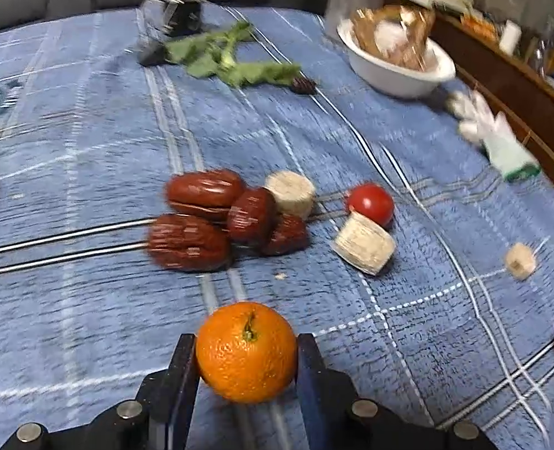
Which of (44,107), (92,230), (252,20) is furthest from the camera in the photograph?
(252,20)

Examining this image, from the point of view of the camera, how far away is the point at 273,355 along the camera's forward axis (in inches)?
3.89

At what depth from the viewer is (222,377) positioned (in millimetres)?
95

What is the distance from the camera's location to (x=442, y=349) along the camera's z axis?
0.533ft

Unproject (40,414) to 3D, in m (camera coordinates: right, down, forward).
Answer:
(-0.099, 0.079, 0.102)

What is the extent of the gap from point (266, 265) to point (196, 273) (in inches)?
1.46

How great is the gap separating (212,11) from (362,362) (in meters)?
0.588

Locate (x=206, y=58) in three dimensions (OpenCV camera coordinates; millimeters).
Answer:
(-72, -183, 336)

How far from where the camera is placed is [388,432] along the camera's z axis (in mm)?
66

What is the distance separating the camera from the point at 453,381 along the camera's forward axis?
5.89 inches

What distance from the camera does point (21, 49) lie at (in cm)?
35.8

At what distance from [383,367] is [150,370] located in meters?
0.109

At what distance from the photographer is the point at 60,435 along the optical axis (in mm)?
58

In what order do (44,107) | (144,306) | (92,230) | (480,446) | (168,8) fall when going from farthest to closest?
(168,8) > (44,107) > (92,230) > (144,306) > (480,446)

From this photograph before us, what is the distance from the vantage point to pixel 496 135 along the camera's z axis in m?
0.325

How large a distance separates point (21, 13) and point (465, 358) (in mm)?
1477

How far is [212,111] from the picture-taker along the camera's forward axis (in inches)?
10.50

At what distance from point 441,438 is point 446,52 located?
1007 mm

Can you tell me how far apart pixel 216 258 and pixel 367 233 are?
8.0cm

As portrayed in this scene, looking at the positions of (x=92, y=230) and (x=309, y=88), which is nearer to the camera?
(x=92, y=230)

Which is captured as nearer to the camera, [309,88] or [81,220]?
[81,220]

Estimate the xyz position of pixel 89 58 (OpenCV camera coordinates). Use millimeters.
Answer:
(-221, -209, 336)

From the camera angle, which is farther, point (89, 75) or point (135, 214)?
point (89, 75)
